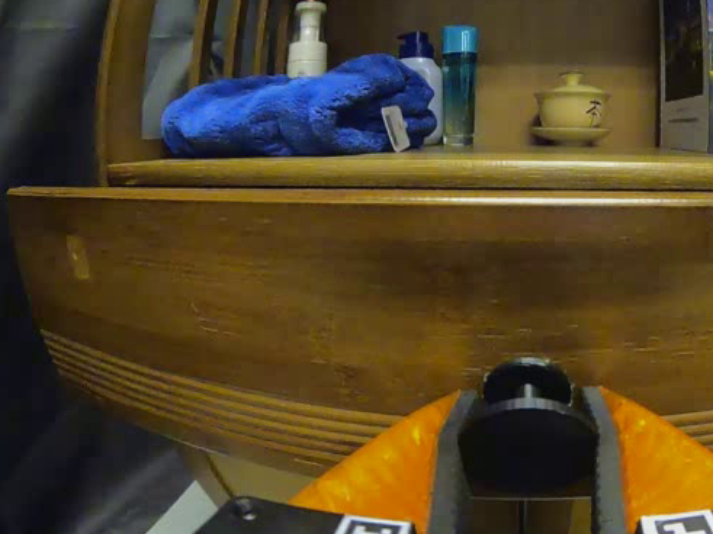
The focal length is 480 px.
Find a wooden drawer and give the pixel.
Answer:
(520, 306)

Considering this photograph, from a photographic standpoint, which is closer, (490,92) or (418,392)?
(418,392)

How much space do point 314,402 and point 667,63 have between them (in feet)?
1.744

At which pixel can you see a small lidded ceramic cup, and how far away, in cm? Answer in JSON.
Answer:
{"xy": [569, 108], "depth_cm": 43.5}

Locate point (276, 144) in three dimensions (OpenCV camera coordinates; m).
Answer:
(-0.056, -0.088, 0.302)

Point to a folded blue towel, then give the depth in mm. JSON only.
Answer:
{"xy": [295, 111], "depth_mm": 276}

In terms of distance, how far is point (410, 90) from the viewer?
37.3cm

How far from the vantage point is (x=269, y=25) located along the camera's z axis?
46.4 cm

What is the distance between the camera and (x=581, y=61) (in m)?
0.490

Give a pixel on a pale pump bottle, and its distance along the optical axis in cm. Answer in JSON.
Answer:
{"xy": [307, 38], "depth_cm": 49.8}

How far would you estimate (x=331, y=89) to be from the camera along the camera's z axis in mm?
279

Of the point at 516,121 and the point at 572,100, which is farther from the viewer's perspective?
the point at 516,121

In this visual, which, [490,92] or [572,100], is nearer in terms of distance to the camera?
[572,100]

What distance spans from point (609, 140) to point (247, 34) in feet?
1.495

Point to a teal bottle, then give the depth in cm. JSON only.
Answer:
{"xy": [461, 84], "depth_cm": 47.3}

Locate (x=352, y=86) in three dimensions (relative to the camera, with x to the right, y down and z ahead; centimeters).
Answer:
(-0.9, -13.1, 28.9)

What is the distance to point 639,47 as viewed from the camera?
45.5 cm

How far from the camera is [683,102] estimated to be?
14.54 inches

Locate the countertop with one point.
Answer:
[520,171]

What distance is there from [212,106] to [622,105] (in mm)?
477

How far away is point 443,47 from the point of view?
0.461m

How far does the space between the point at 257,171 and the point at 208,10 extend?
0.794 ft

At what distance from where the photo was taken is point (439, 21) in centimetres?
53.7
